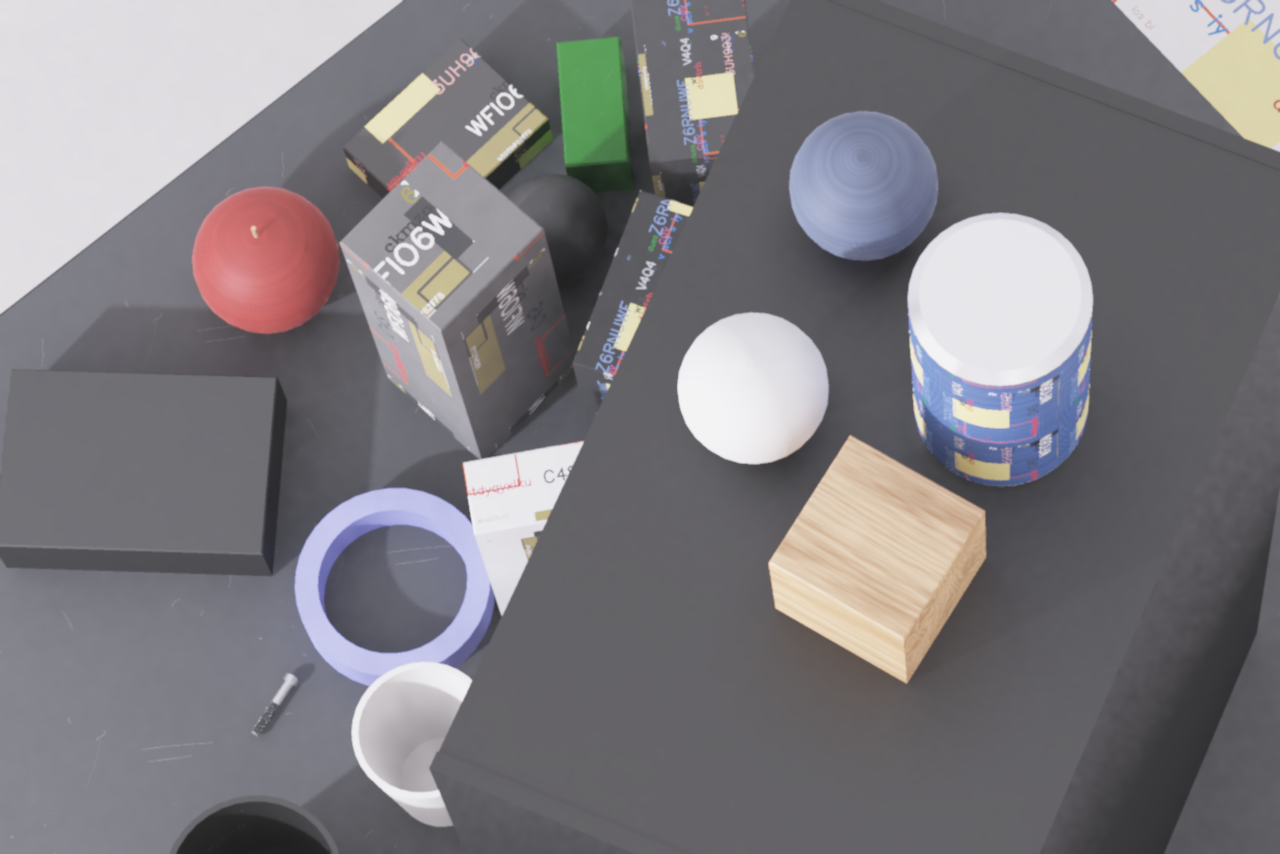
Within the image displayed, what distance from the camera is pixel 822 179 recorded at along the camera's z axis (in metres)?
1.87

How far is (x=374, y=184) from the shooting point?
101.61 inches

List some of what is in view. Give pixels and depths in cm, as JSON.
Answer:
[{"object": "ball", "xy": [863, 185], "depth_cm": 186.5}]

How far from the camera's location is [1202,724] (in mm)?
2365

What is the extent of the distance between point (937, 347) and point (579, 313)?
31.72 inches

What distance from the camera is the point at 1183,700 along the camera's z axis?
220.1cm

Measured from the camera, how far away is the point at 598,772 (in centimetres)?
185.4

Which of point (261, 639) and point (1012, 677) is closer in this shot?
point (1012, 677)

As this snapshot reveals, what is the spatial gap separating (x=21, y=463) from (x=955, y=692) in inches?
31.35

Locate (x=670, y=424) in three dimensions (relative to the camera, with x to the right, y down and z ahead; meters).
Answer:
(0.012, -0.001, 1.897)

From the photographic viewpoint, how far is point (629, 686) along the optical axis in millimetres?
1864

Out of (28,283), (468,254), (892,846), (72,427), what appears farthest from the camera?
(28,283)

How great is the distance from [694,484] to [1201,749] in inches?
23.83

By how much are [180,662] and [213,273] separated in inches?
7.81

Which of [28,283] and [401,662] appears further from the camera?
[28,283]

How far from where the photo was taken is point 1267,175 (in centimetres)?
191.3

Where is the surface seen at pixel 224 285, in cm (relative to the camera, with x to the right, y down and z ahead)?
(-21.1, -7.2, 252.0)

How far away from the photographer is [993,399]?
1782 millimetres
